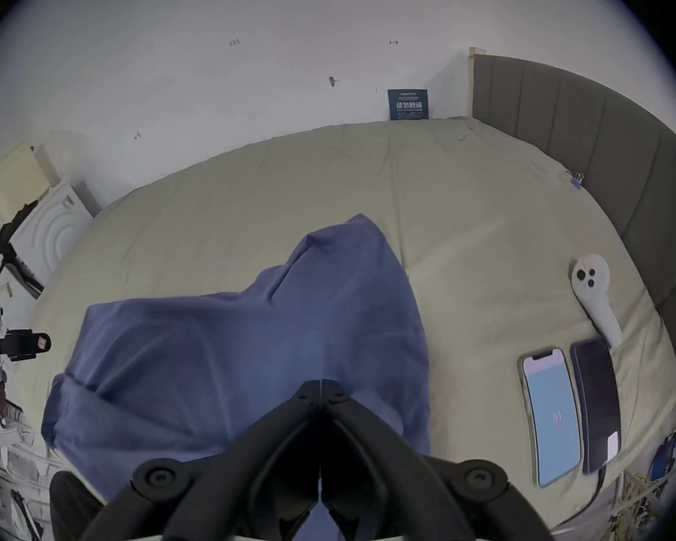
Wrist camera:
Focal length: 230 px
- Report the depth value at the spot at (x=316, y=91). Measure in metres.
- about 0.781 metres
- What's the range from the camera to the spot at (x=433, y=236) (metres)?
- about 0.306 metres
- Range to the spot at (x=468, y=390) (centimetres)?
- about 18.2 centimetres
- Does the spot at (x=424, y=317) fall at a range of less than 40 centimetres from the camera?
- yes
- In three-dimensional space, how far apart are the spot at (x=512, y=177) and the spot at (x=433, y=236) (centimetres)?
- about 29.2 centimetres
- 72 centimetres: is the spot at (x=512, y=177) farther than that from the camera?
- no
